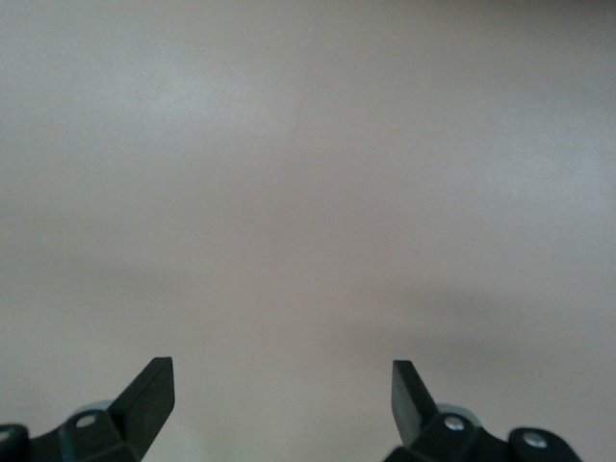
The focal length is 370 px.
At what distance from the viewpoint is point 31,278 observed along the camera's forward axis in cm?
57.8

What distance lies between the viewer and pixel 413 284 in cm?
55.0

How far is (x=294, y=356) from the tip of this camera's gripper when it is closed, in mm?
434

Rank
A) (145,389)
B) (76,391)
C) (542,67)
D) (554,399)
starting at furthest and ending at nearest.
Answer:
(76,391) > (554,399) > (542,67) > (145,389)

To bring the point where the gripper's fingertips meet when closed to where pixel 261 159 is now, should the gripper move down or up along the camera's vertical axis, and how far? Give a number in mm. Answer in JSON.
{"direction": "up", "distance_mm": 165}

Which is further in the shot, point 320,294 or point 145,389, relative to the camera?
point 320,294

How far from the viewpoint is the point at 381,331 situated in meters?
0.563

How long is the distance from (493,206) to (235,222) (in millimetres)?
372

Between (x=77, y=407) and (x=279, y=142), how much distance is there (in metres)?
0.544

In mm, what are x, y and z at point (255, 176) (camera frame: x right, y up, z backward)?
(-79, 81, -538)

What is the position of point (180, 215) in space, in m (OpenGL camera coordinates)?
(-0.193, 0.026, -0.552)

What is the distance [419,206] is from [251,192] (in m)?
0.242

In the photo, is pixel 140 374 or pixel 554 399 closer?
pixel 140 374

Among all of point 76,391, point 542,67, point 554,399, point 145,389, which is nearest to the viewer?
point 145,389

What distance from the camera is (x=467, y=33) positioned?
49.5cm

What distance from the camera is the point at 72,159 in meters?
0.546

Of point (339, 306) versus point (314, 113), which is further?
point (339, 306)

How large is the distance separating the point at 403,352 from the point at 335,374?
111 millimetres

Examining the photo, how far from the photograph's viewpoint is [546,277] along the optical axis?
538mm

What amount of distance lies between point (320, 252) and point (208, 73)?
0.300 m

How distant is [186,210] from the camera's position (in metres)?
0.550

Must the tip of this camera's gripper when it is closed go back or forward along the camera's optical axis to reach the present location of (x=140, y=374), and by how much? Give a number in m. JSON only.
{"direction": "back", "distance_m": 0.033}

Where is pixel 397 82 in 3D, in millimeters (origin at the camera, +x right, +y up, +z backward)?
(119, 206, -509)

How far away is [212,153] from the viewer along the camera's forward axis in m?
0.536

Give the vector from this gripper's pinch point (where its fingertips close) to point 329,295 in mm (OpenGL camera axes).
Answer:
(40, -35, -395)

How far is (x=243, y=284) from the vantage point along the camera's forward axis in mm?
563

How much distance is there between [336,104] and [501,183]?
0.846 feet
